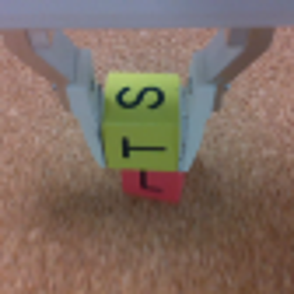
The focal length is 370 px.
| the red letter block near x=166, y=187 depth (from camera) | 8 inches. |
